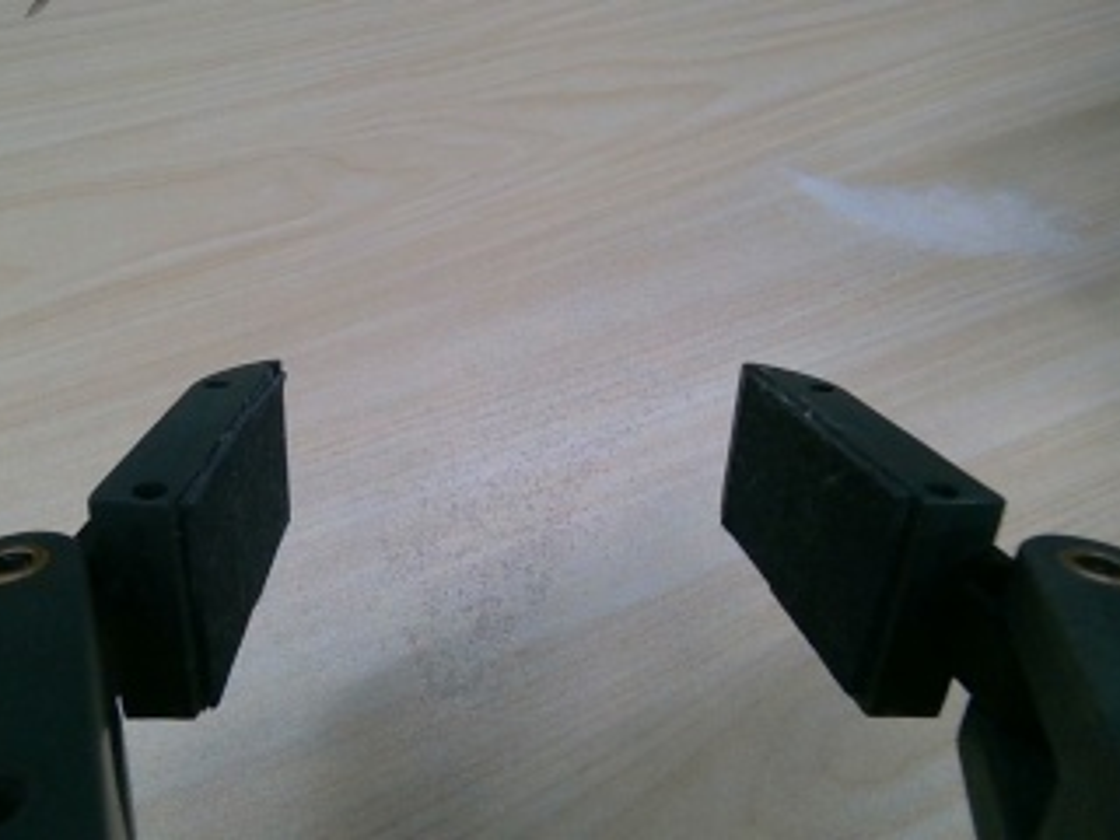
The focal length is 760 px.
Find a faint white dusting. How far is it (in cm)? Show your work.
Position in the image: (943, 218)
Endpoints: (824, 208), (1068, 231)
Size in pixels = sqrt((1068 - 824)^2 + (231 - 208)^2) = 245 px
Physical size ≈ 5.9 cm
Distance = focal length * physical size / size in pixels = 760 * 5.9 / 245 = 18.3 cm
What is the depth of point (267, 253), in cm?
18.8
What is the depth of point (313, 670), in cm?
12.7
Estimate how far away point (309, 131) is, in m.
0.219
